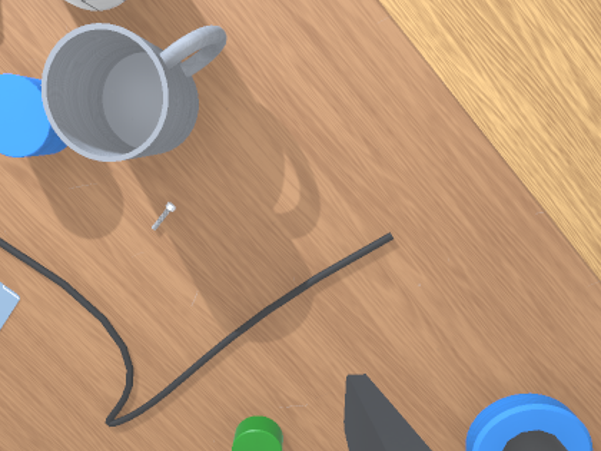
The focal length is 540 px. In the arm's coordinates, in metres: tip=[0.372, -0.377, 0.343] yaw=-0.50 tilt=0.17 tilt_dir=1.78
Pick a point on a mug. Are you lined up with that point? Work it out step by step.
Mug: pixel (125, 90)
Where the gripper would land: (244, 210)
Gap right in the picture ≈ -0.082 m
Gap up in the picture ≈ 0.087 m
Picture right, in the arm's axes = (cos(yaw), sin(yaw)) = (cos(-0.50), sin(-0.50)) = (0.878, -0.479)
Picture up, in the arm's axes = (-sin(yaw), cos(yaw)) = (0.479, 0.878)
Move = gap right * picture right + gap up * picture up = -0.082 * (0.878, -0.479) + 0.087 * (0.479, 0.878) = (-0.030, 0.116) m
New position = tip + move = (0.372, -0.377) + (-0.030, 0.116) = (0.342, -0.261) m
Length of the move = sqrt((-0.030)^2 + 0.116^2) = 0.120 m
Lined up (within 0.02 m)? 0.120 >= 0.02, so no
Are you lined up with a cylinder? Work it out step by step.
Cylinder: pixel (15, 118)
Where the gripper would land: (244, 210)
Gap right in the picture ≈ -0.146 m
Gap up in the picture ≈ 0.071 m
Picture right, in the arm's axes = (cos(yaw), sin(yaw)) = (cos(-0.50), sin(-0.50)) = (0.878, -0.479)
Picture up, in the arm's axes = (-sin(yaw), cos(yaw)) = (0.479, 0.878)
Move = gap right * picture right + gap up * picture up = -0.146 * (0.878, -0.479) + 0.071 * (0.479, 0.878) = (-0.094, 0.132) m
New position = tip + move = (0.372, -0.377) + (-0.094, 0.132) = (0.278, -0.245) m
Length of the move = sqrt((-0.094)^2 + 0.132^2) = 0.162 m
Lined up (within 0.02 m)? 0.162 >= 0.02, so no
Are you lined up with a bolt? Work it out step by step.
Bolt: pixel (163, 215)
Where the gripper would land: (244, 210)
Gap right in the picture ≈ -0.061 m
Gap up in the picture ≈ -0.003 m
Picture right, in the arm's axes = (cos(yaw), sin(yaw)) = (cos(-0.50), sin(-0.50)) = (0.878, -0.479)
Picture up, in the arm's axes = (-sin(yaw), cos(yaw)) = (0.479, 0.878)
Move = gap right * picture right + gap up * picture up = -0.061 * (0.878, -0.479) + (-0.003) * (0.479, 0.878) = (-0.055, 0.027) m
New position = tip + move = (0.372, -0.377) + (-0.055, 0.027) = (0.317, -0.350) m
Length of the move = sqrt((-0.055)^2 + 0.027^2) = 0.061 m
Lined up (within 0.02 m)? 0.061 >= 0.02, so no
